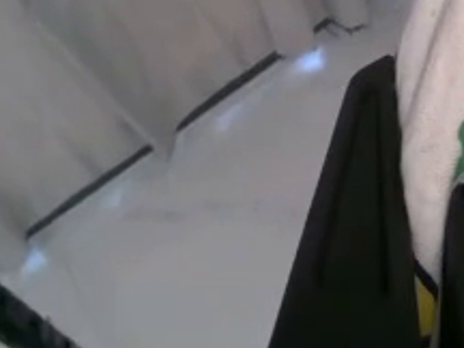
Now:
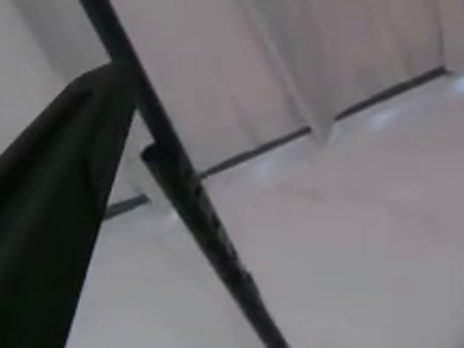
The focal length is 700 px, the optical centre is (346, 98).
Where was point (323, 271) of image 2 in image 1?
[194, 295]
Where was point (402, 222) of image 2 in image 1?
[265, 224]
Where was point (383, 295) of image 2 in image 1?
[259, 305]
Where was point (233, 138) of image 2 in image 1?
[71, 171]
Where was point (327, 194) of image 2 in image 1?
[183, 211]
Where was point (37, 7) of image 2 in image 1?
out of view
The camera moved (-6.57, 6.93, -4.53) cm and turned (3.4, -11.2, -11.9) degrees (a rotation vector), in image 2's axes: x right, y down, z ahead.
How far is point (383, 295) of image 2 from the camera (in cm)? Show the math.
In image 1: (259, 305)
Lens distortion: small
Corrected for the turn = (259, 305) rotated by (-3.4, 11.2, 11.9) degrees = (350, 340)
Parallax in y = 340 − 295 = 45 px
Pixels from centre = 340 − 98 = 242 px
Depth = (focal length × move down − pixels from centre × move ahead) ÷ parallax = (700 × 6.93 − 242 × (-4.53)) ÷ 45 = (4851 − (-1096.26)) ÷ 45 = 5947.26 ÷ 45 = 132.2 cm
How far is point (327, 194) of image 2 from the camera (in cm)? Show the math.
In image 1: (183, 211)
Lens distortion: small
Corrected for the turn = (183, 211) rotated by (-3.4, 11.2, 11.9) degrees = (297, 228)
Parallax in y = 228 − 194 = 34 px
Pixels from centre = 228 − 98 = 130 px
Depth = (focal length × move down − pixels from centre × move ahead) ÷ parallax = (700 × 6.93 − 130 × (-4.53)) ÷ 34 = (4851 − (-588.9)) ÷ 34 = 5439.9 ÷ 34 = 160.0 cm
